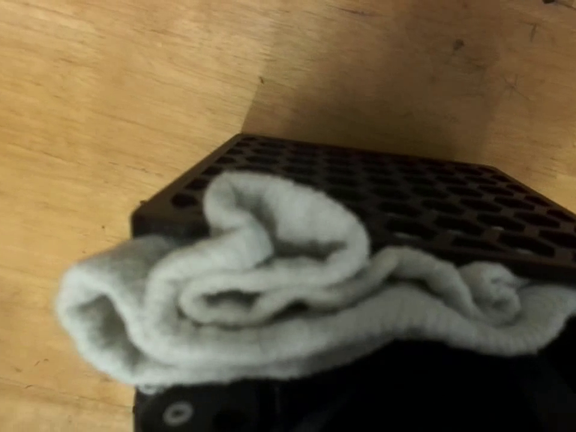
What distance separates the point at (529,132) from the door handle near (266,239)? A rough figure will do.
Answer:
not in this picture
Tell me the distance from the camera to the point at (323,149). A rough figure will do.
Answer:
about 22 centimeters
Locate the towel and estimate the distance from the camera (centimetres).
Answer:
(305,335), 8 centimeters
